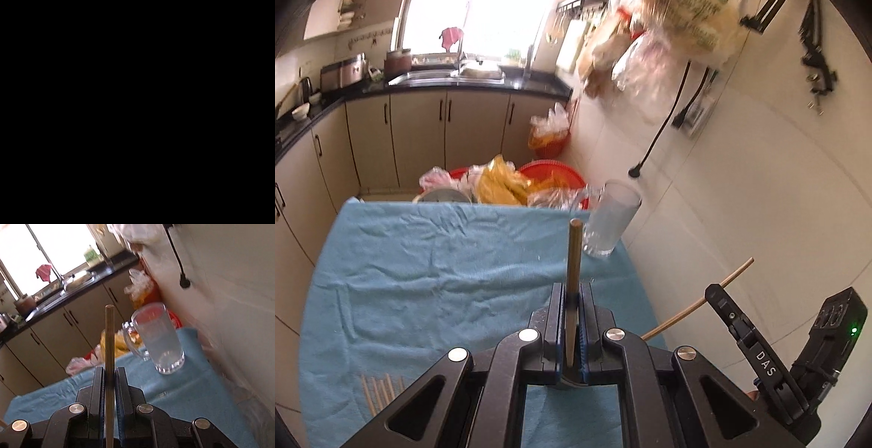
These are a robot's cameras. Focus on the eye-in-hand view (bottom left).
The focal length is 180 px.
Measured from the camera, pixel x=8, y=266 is 64 inches away.
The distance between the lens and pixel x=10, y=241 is 59 inches.
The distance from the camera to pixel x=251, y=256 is 9 inches.
